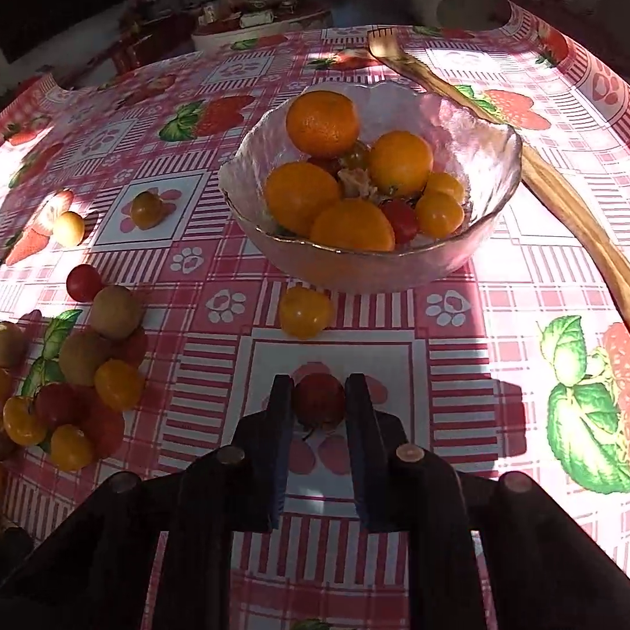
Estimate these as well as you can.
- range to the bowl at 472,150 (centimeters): 15.2
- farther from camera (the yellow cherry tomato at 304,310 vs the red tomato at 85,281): red tomato
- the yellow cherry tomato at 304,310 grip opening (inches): 0.8
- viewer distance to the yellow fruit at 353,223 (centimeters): 12.9
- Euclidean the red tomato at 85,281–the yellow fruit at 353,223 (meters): 0.141
